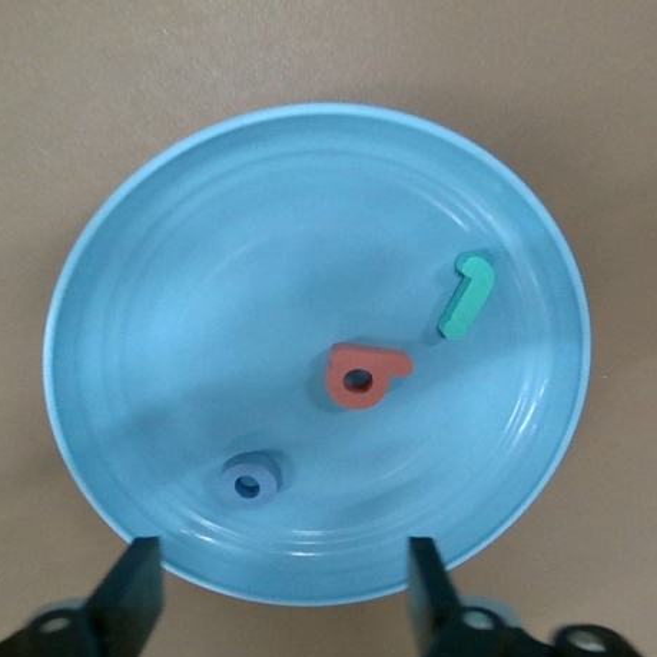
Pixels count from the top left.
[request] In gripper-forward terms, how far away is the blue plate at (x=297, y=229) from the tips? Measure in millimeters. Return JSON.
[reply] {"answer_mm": 44}
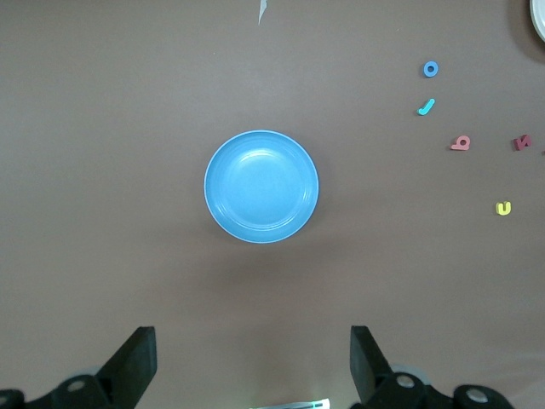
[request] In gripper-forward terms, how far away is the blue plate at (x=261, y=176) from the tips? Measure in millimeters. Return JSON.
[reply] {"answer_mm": 429}
